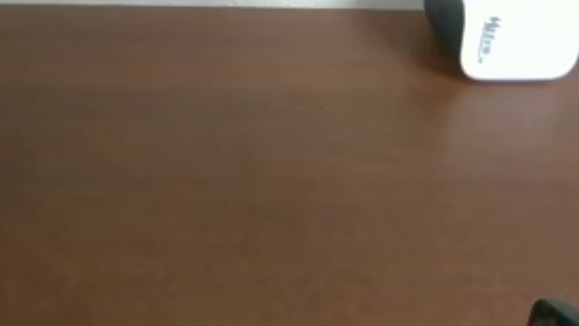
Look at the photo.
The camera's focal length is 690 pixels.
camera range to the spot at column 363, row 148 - 45.0 cm
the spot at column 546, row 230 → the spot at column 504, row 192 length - 3.5 cm
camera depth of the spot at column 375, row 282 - 35.4 cm
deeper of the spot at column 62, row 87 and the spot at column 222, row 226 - The spot at column 62, row 87
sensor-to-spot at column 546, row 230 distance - 40.1 cm
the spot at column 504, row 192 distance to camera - 42.6 cm
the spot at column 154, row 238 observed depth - 36.1 cm
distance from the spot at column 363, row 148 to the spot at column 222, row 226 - 12.0 cm
